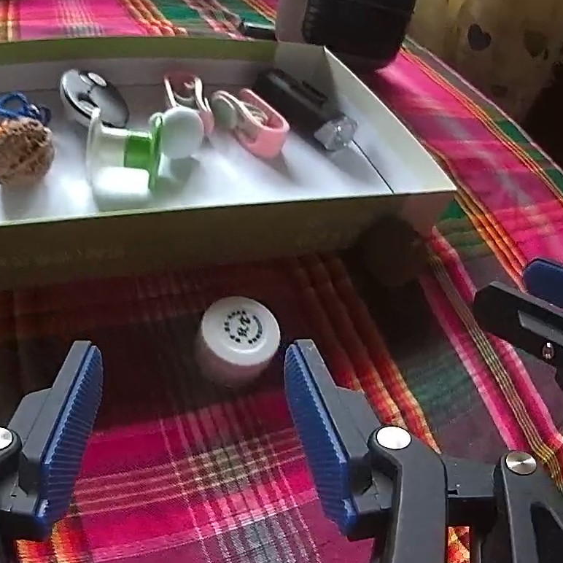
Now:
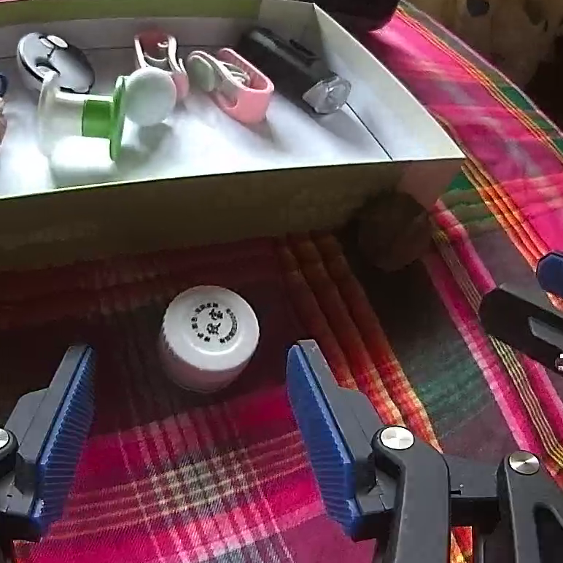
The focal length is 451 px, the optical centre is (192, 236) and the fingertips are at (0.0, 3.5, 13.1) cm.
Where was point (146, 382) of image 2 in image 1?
[184, 378]
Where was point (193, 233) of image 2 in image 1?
[222, 253]
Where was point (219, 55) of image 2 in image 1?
[239, 95]
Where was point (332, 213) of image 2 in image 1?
[341, 238]
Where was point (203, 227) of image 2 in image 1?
[231, 249]
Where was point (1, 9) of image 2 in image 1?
[43, 46]
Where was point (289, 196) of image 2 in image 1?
[303, 224]
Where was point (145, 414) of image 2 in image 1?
[183, 404]
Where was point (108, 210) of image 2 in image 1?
[147, 233]
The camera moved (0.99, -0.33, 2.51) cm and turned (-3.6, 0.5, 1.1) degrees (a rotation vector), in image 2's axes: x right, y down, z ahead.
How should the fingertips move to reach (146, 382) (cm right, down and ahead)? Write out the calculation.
Match in image 1: (184, 378)
Lens distortion: small
Without the rotation = (184, 378) rotated by (3.6, -0.5, -1.1) degrees = (183, 348)
Disparity in x = 183 - 146 = 37 px
Pixels from centre = 183 - 192 = -9 px
Depth = (focal length * move right - pixels from centre * move ahead) / disparity = (451 * 0.99 - (-9) * 2.51) / 37 = (446.49 - (-22.59)) / 37 = 469.08 / 37 = 12.7 cm
Right of the camera ≈ -1.3 cm
Down from the camera ≈ 4.3 cm
Offset = (right, down, depth) - fingertips = (-1.3, 4.3, 12.7) - (0.0, 3.5, 13.1) = (-1.3, 0.8, -0.4) cm
Would the fingertips close on that exact spot? yes
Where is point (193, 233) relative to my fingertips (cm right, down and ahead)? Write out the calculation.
Match in image 1: (222, 253)
Lens distortion: small
Without the rotation = (222, 253) rotated by (3.6, -0.5, -1.1) degrees = (218, 224)
Disparity in x = 218 - 193 = 25 px
Pixels from centre = 218 - 192 = 26 px
Depth = (focal length * move right - pixels from centre * move ahead) / disparity = (451 * 0.99 - 26 * 2.51) / 25 = (446.49 - 65.26) / 25 = 381.23 / 25 = 15.2 cm
Right of the camera = (x - centre x) * depth / focal length = (193 - 192) * 15.2 / 451 = 0.0 cm
Down from the camera = (y - centre y) * depth / focal length = (233 - 236) * 15.2 / 451 = -0.1 cm
Offset = (right, down, depth) - fingertips = (0.0, -0.1, 15.2) - (0.0, 3.5, 13.1) = (0.0, -3.6, 2.1) cm
Would the fingertips close on that exact spot? no
